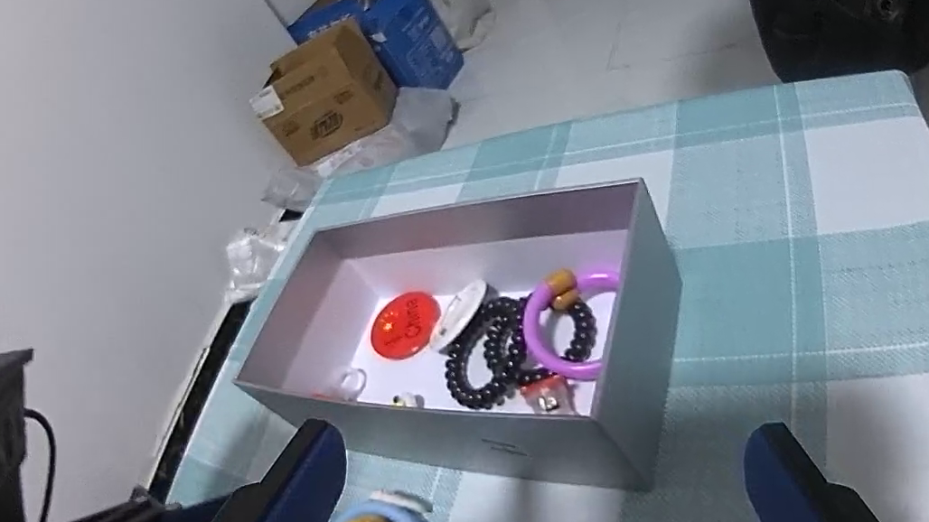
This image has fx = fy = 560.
Along the camera's viewing axis, the red badge is 29 centimeters out.
Side to side, the width of the red badge is about 4 centimeters.
From the viewpoint of this photo, the box at [511, 244] is 25 centimeters away.
A straight line from the box at [511, 244] to the red badge at [400, 330] would be 8 centimeters long.
